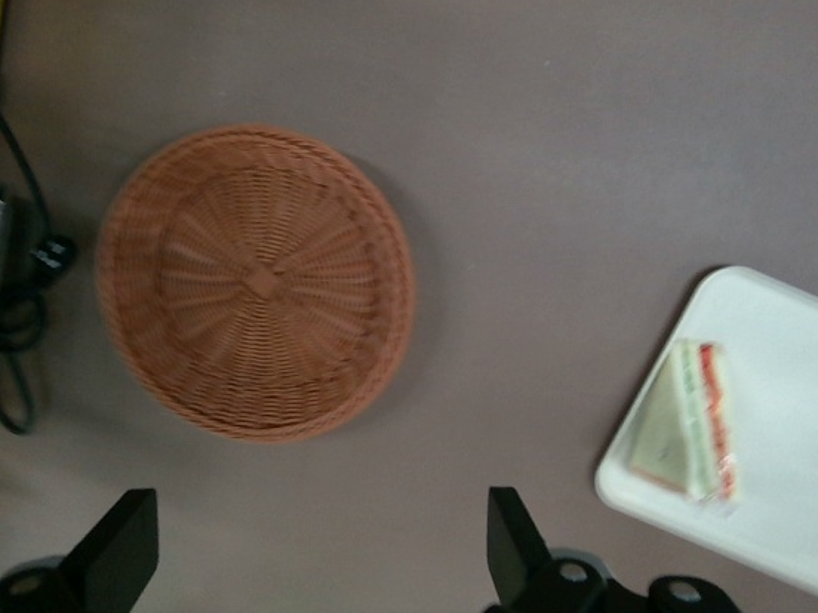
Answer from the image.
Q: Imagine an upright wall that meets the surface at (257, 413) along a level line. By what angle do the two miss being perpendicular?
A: About 33 degrees.
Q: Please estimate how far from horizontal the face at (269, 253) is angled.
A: About 1 degree.
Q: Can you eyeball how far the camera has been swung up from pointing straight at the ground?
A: About 14 degrees.
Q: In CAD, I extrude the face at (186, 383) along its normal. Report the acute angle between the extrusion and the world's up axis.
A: About 42 degrees.
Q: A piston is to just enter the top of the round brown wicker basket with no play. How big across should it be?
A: About 274 mm.
